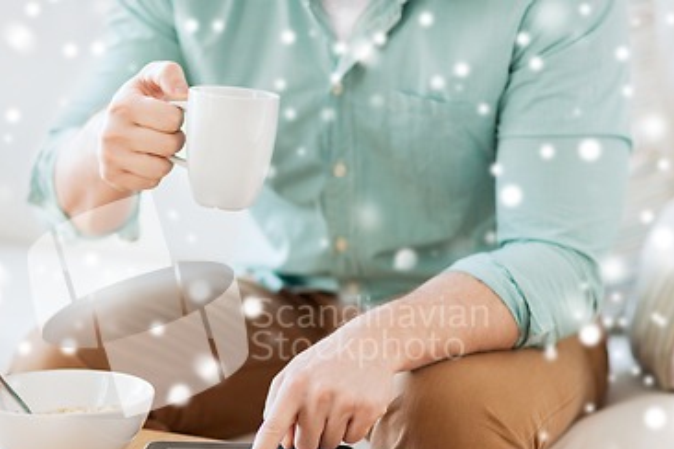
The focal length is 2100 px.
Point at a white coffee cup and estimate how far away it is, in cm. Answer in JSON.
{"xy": [229, 144], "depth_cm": 183.4}
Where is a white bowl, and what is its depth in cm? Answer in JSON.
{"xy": [65, 429], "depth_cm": 175.2}
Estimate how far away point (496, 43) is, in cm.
213.3
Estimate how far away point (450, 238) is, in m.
2.22
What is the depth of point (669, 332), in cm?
215.3
